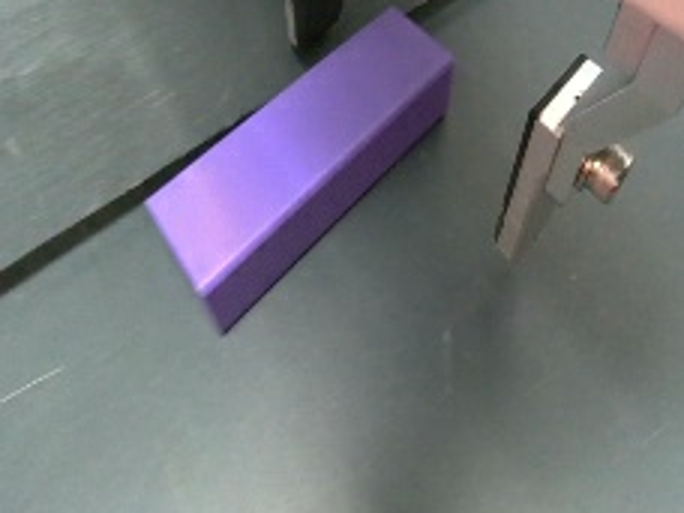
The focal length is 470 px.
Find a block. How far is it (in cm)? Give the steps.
Location: (253, 205)
Edge pixels: (183, 269), (422, 30)
Size in the image = sqrt((422 - 183)^2 + (269 - 30)^2) = 338 px
Actual size ≈ 10.0 cm
Distance = focal length * actual size / size in the image = 470 * 10.0 / 338 = 13.9 cm
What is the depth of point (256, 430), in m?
0.126
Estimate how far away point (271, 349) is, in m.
0.137
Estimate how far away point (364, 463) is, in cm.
12.2
